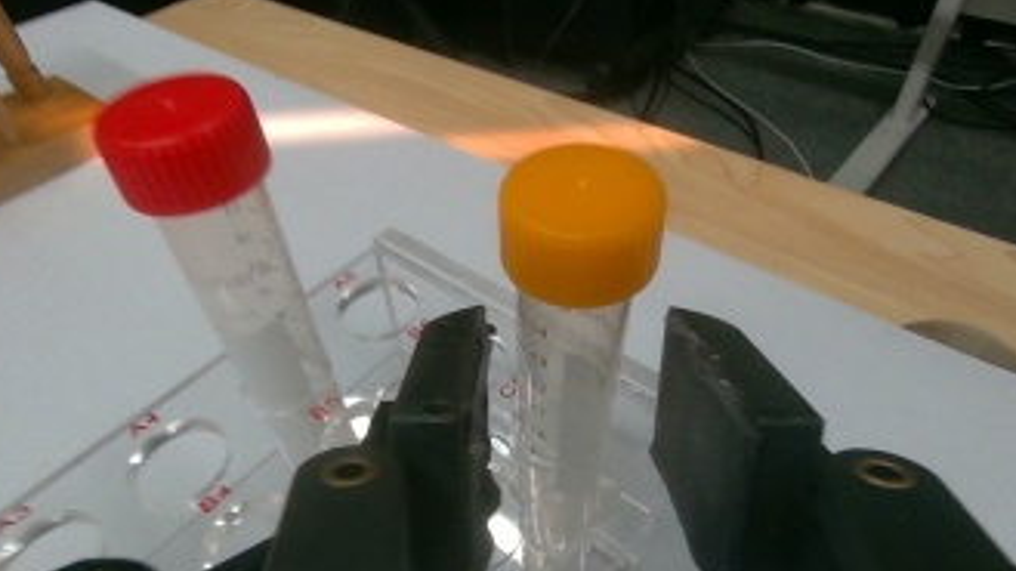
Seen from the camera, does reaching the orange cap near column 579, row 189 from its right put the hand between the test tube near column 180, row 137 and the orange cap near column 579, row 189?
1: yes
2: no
2
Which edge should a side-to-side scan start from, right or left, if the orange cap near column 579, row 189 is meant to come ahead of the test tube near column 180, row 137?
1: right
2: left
1
